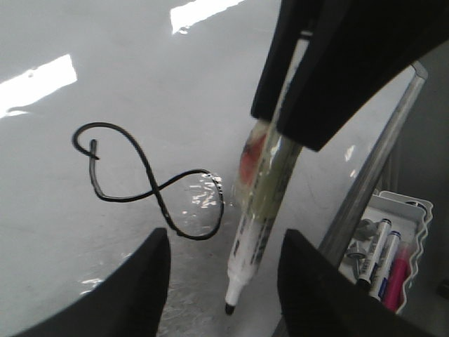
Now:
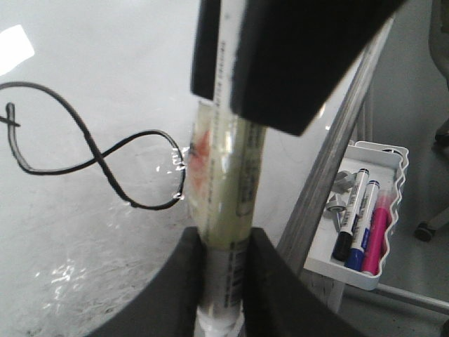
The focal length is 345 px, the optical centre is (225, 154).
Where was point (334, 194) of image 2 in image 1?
[355, 241]
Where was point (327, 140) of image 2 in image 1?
[352, 190]
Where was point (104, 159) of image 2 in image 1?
[159, 191]
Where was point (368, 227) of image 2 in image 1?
[387, 277]
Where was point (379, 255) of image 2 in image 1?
[396, 306]
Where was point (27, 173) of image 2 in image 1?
[100, 199]
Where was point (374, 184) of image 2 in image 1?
[395, 235]
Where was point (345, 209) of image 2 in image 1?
[365, 257]
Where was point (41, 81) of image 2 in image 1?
[117, 122]
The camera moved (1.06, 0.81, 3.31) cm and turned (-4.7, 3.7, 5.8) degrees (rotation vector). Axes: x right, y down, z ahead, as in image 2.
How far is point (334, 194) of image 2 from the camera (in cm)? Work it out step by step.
Same point in image 1: (355, 241)
Lens distortion: small
With the camera's turn undone = (355, 241) rotated by (4.7, -3.7, -5.8) degrees = (335, 198)
Shift in y = 198 − 194 = 4 px, too small to triangulate
Depth ≈ 45.5 cm
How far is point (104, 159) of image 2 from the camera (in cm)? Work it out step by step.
Same point in image 1: (159, 191)
Lens distortion: small
With the camera's turn undone = (159, 191) rotated by (4.7, -3.7, -5.8) degrees = (139, 171)
Shift in x = 139 − 104 = 35 px
Pixels from centre = 139 − 225 = -86 px
Depth = (focal length × move right − pixels from centre × move ahead) / shift = (345 × 1.06 − (-86) × 3.31) / 35 = (365.7 − (-284.66)) / 35 = 650.36 / 35 = 18.6 cm
